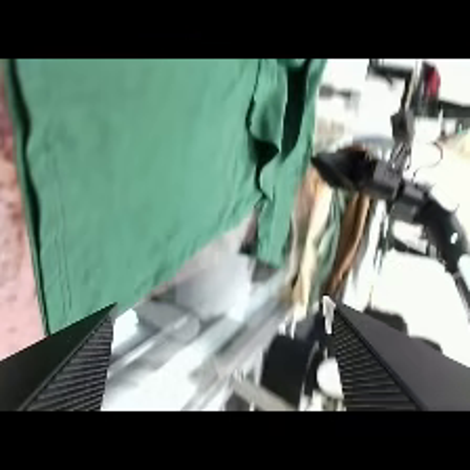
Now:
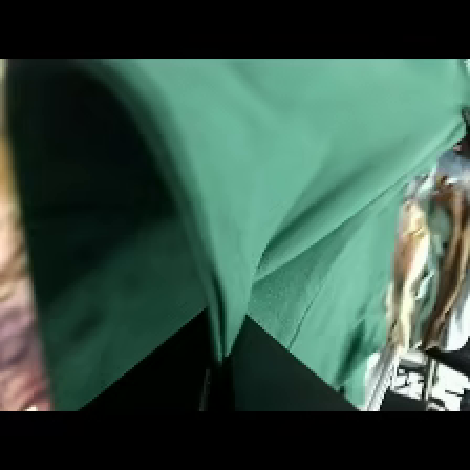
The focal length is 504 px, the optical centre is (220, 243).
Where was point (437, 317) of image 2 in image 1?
[335, 274]
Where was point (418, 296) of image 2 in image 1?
[319, 251]
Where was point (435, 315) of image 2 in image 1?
[334, 271]
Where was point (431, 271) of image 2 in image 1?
[333, 224]
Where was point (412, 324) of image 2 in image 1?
[312, 282]
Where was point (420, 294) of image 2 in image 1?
[321, 249]
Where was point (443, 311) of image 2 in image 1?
[341, 268]
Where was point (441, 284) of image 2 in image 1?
[341, 240]
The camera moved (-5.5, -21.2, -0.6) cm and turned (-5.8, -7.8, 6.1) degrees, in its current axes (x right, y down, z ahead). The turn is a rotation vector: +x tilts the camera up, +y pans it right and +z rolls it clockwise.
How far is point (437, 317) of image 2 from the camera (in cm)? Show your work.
Same point in image 1: (335, 274)
Lens distortion: small
With the camera's turn undone = (335, 274) rotated by (5.8, 7.8, -6.1) degrees = (410, 206)
Shift in y = 206 - 317 = -111 px
Pixels from centre = 206 - 243 = -37 px
Depth = (focal length * move down - pixels from centre * move ahead) / shift = (504 * (-21.2) - (-37) * (-0.6)) / (-111) = (-10684.8 - 22.2) / (-111) = -10707 / (-111) = 96.5 cm
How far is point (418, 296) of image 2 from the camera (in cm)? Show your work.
Same point in image 1: (319, 251)
Lens distortion: small
With the camera's turn undone = (319, 251) rotated by (5.8, 7.8, -6.1) degrees = (391, 184)
Shift in y = 184 - 296 = -112 px
Pixels from centre = 184 - 243 = -59 px
Depth = (focal length * move down - pixels from centre * move ahead) / shift = (504 * (-21.2) - (-59) * (-0.6)) / (-112) = (-10684.8 - 35.4) / (-112) = -10720.2 / (-112) = 95.7 cm
